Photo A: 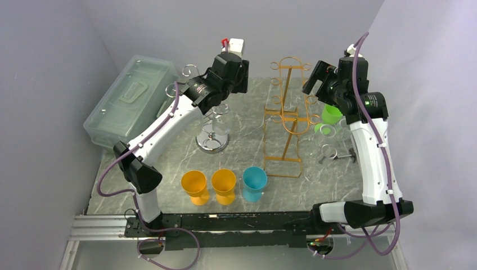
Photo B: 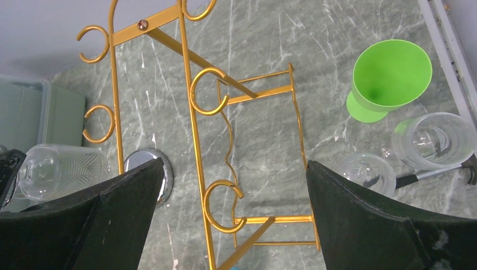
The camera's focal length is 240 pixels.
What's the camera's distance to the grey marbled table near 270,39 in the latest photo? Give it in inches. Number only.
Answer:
20.4
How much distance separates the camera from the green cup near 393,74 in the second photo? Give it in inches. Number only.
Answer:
13.3
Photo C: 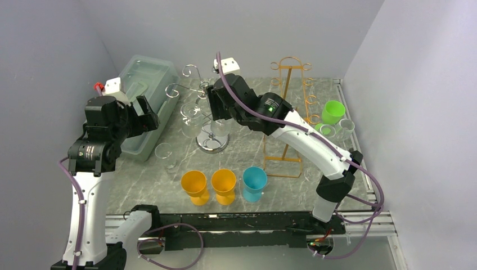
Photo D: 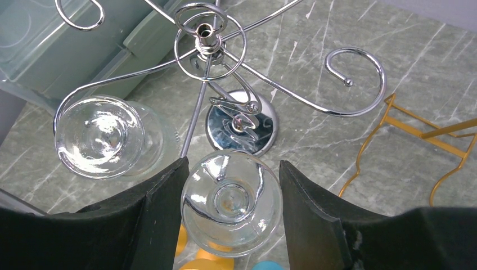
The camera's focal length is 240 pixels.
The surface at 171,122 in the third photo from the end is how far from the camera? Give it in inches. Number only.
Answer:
23.0
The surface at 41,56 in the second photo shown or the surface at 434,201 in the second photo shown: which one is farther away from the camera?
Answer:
surface at 41,56 in the second photo shown
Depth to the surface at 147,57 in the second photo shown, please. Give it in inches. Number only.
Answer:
24.6
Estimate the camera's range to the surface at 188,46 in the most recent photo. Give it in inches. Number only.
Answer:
21.4
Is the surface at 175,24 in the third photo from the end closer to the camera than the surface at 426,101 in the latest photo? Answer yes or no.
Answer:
no
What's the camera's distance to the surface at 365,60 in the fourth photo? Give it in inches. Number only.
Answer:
20.2
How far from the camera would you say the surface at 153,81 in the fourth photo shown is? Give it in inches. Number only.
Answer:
21.0
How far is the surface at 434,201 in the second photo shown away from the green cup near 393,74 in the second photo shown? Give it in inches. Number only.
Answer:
9.1
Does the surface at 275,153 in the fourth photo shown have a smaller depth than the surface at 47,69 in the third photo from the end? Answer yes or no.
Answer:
yes
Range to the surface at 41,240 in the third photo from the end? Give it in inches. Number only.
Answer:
2.4
